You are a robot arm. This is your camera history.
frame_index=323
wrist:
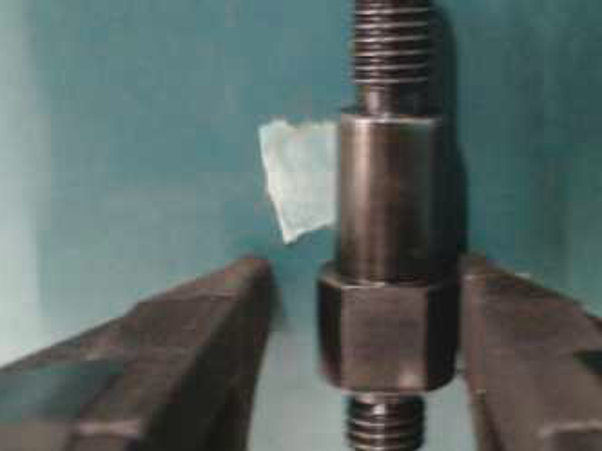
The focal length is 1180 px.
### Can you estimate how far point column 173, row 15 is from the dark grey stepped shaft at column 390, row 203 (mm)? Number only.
39

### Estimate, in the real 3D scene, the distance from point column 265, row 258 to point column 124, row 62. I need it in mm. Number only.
33

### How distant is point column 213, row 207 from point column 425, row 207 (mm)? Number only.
30

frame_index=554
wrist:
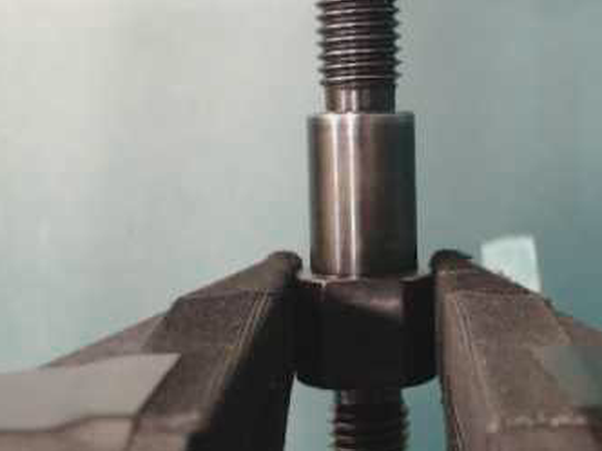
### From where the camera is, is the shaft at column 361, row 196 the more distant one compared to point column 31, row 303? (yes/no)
No.

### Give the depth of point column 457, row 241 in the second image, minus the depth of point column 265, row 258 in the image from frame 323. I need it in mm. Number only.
89

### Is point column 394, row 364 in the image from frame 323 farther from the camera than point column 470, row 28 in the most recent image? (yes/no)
No.

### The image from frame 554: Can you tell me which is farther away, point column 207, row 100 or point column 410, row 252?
point column 207, row 100

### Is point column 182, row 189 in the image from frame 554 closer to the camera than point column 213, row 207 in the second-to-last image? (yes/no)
No.

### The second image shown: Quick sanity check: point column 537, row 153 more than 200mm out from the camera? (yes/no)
Yes.

